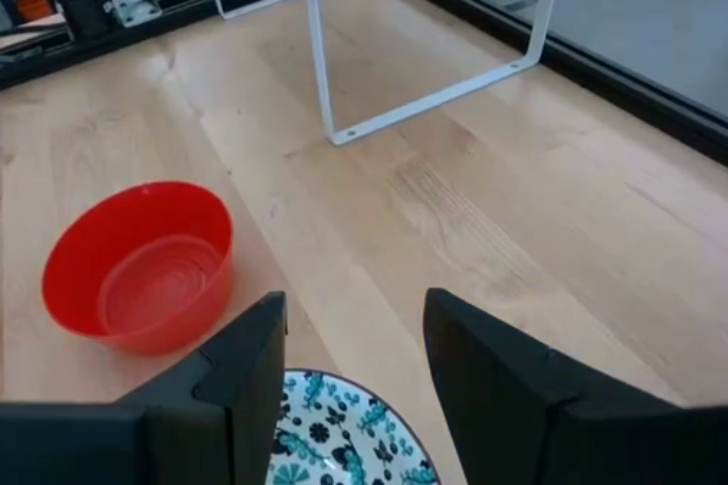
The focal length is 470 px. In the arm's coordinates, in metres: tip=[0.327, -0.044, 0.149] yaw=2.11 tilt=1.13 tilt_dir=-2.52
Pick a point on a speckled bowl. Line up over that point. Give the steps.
Speckled bowl: at (347, 443)
Where the gripper would land: (382, 458)
Gap right in the image ~ -0.016 m
Gap up in the image ~ 0.011 m
Image right, in the arm's axes = (cos(yaw), sin(yaw)) = (cos(2.11), sin(2.11)) = (-0.513, 0.858)
Image up, in the arm's axes = (-sin(yaw), cos(yaw)) = (-0.858, -0.513)
Move = gap right * image right + gap up * image up = -0.016 * (-0.513, 0.858) + 0.011 * (-0.858, -0.513) = (-0.001, -0.019) m
Goal = tip + move = (0.327, -0.044) + (-0.001, -0.019) = (0.326, -0.063) m
Distance to move = sqrt((-0.001)**2 + (-0.019)**2) = 0.019 m
Lined up before the move (within 0.02 m)? 0.019 < 0.02, so yes
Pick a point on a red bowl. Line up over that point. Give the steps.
Red bowl: at (138, 274)
Where the gripper would land: (382, 458)
Gap right in the image ~ -0.155 m
Gap up in the image ~ 0.138 m
Image right, in the arm's axes = (cos(yaw), sin(yaw)) = (cos(2.11), sin(2.11)) = (-0.513, 0.858)
Image up, in the arm's axes = (-sin(yaw), cos(yaw)) = (-0.858, -0.513)
Move = gap right * image right + gap up * image up = -0.155 * (-0.513, 0.858) + 0.138 * (-0.858, -0.513) = (-0.039, -0.204) m
Goal = tip + move = (0.327, -0.044) + (-0.039, -0.204) = (0.288, -0.248) m
Distance to move = sqrt((-0.039)**2 + (-0.204)**2) = 0.208 m
Lined up before the move (within 0.02 m)? 0.208 >= 0.02, so no
